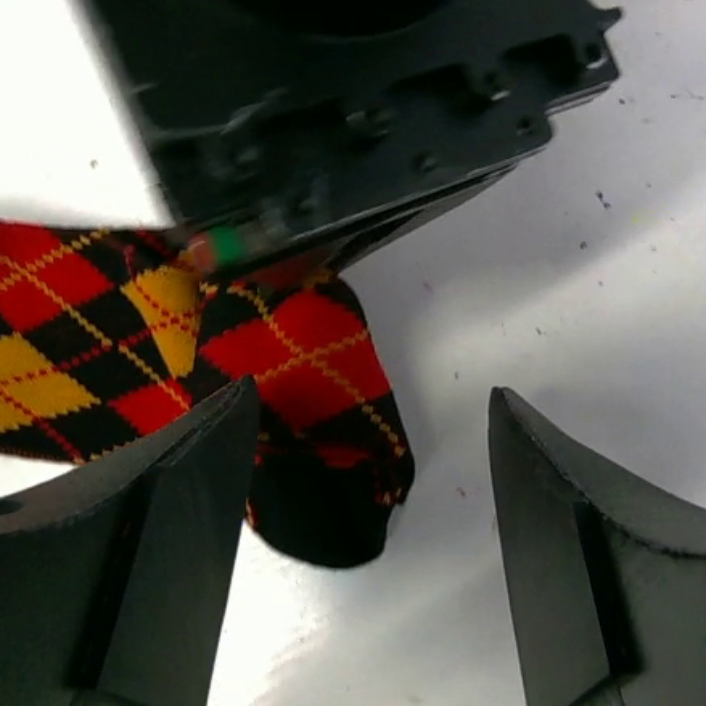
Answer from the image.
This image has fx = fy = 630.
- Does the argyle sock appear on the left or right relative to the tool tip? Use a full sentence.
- The argyle sock is positioned to the gripper's left.
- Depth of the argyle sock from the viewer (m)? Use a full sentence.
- The z-distance from the camera to the argyle sock is 0.199 m.
